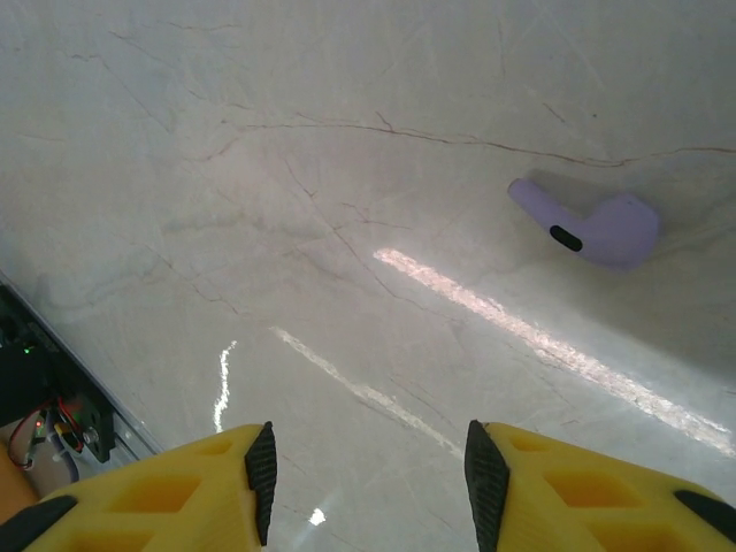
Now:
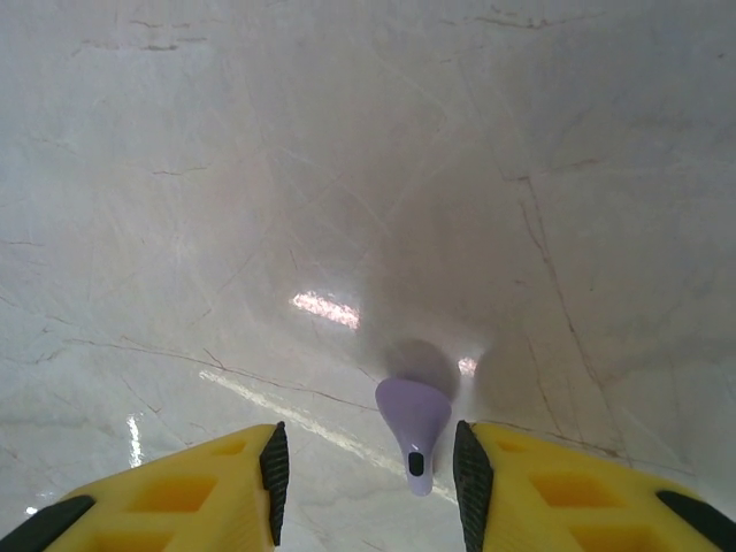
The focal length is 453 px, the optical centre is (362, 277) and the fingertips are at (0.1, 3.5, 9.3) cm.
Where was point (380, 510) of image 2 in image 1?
[530, 284]
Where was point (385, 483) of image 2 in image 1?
[543, 248]
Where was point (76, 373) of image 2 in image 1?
[243, 164]
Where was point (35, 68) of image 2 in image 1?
out of view
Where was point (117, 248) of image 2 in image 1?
[311, 13]
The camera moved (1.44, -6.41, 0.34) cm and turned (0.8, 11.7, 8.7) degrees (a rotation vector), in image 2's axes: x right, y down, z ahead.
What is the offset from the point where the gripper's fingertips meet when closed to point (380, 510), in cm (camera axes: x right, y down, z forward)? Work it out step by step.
In image 1: (530, 284)
Lens distortion: small
Without the rotation = (530, 284) rotated by (-0.8, -11.7, -8.7) degrees = (431, 272)
Parallax in y = 272 − 510 = -238 px
Pixels from centre = 272 − 277 = -5 px
Depth = (focal length × move down − pixels from centre × move ahead) ÷ parallax = (453 × (-6.41) − (-5) × 0.34) ÷ (-238) = (-2903.73 − (-1.7)) ÷ (-238) = -2902.03 ÷ (-238) = 12.2 cm
Right of the camera = (x − centre x) × depth ÷ focal length = (380 − 362) × 12.2 ÷ 453 = 0.5 cm
Down from the camera = (y − centre y) × depth ÷ focal length = (510 − 277) × 12.2 ÷ 453 = 6.3 cm
Offset = (right, down, depth) − fingertips = (0.5, 6.3, 12.2) − (0.1, 3.5, 9.3) = (0.4, 2.8, 2.9) cm
Would the fingertips close on that exact spot? no
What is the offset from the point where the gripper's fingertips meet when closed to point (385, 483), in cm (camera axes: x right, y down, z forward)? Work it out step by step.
In image 1: (543, 248)
Lens distortion: small
Without the rotation = (543, 248) rotated by (-0.8, -11.7, -8.7) degrees = (437, 237)
Parallax in y = 237 − 483 = -246 px
Pixels from centre = 237 − 277 = -40 px
Depth = (focal length × move down − pixels from centre × move ahead) ÷ parallax = (453 × (-6.41) − (-40) × 0.34) ÷ (-246) = (-2903.73 − (-13.6)) ÷ (-246) = -2890.13 ÷ (-246) = 11.7 cm
Right of the camera = (x − centre x) × depth ÷ focal length = (385 − 362) × 11.7 ÷ 453 = 0.6 cm
Down from the camera = (y − centre y) × depth ÷ focal length = (483 − 277) × 11.7 ÷ 453 = 5.3 cm
Offset = (right, down, depth) − fingertips = (0.6, 5.3, 11.7) − (0.1, 3.5, 9.3) = (0.5, 1.8, 2.4) cm
Would the fingertips close on that exact spot? no
